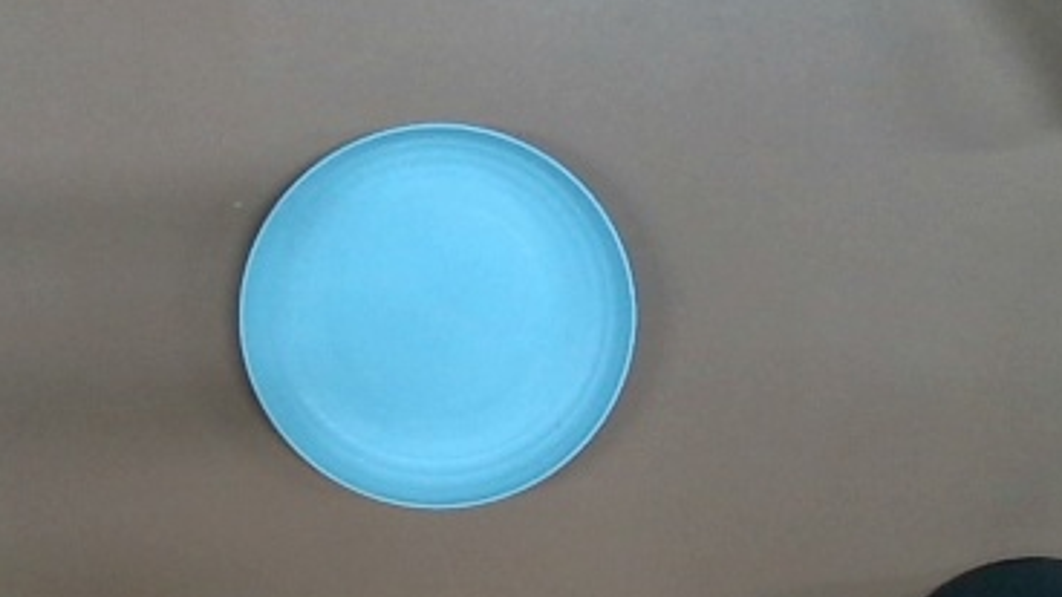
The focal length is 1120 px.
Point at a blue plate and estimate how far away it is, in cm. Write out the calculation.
Pixel: (440, 295)
Endpoints: (240, 315), (633, 315)
Apparent size = 633 - 240 = 393 px
Actual size: about 19.9 cm
Distance = focal length * actual size / apparent size = 1120 * 19.9 / 393 = 56.7 cm
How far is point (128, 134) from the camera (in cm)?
56.7
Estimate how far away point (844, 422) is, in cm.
58.6
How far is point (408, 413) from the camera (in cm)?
58.9
